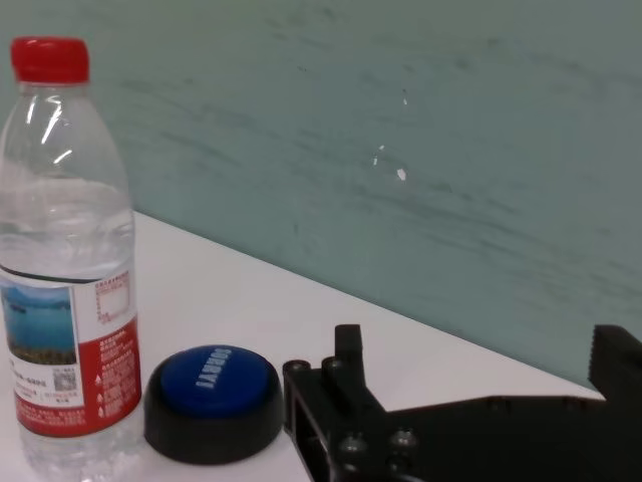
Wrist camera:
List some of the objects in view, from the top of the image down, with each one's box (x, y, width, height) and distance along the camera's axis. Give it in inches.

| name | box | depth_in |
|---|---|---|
| plastic water bottle | [0, 37, 141, 445] | 11.1 |
| blue push button | [160, 345, 109, 73] | 14.2 |

